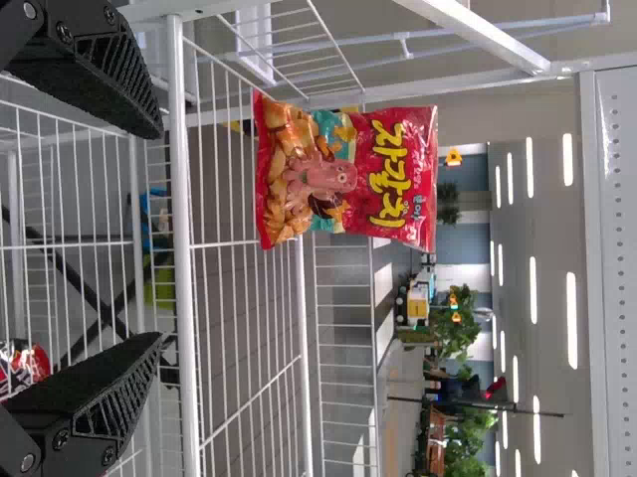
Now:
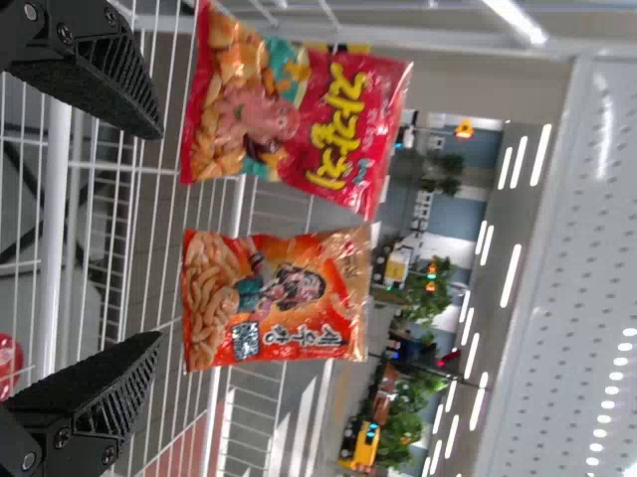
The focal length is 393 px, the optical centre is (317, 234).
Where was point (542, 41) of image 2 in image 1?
[546, 67]
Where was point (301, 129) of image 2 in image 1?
[360, 180]
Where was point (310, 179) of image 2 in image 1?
[374, 222]
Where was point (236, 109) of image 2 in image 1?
[302, 175]
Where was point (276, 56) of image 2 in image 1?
[323, 124]
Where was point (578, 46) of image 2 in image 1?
[579, 64]
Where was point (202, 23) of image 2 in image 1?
[258, 111]
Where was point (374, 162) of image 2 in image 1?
[426, 197]
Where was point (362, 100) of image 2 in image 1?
[405, 146]
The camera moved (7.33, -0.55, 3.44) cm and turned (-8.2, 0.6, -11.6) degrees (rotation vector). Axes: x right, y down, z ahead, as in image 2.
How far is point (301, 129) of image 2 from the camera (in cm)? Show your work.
Match in image 1: (360, 180)
Lens distortion: small
Corrected for the turn = (360, 180) rotated by (8.2, -0.6, 11.6) degrees = (373, 131)
Parallax in x = 373 - 301 = 72 px
Pixels from centre = 373 - 317 = 56 px
Depth = (focal length × move right - pixels from centre × move ahead) / parallax = (393 × 7.33 - 56 × 3.44) / 72 = (2880.69 - 192.64) / 72 = 2688.05 / 72 = 37.3 cm
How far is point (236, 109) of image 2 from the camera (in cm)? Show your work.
Match in image 1: (302, 175)
Lens distortion: small
Corrected for the turn = (302, 175) rotated by (8.2, -0.6, 11.6) degrees = (316, 114)
Parallax in x = 316 - 236 = 80 px
Pixels from centre = 316 - 317 = -1 px
Depth = (focal length × move right - pixels from centre × move ahead) / parallax = (393 × 7.33 - (-1) × 3.44) / 80 = (2880.69 - (-3.44)) / 80 = 2884.13 / 80 = 36.1 cm
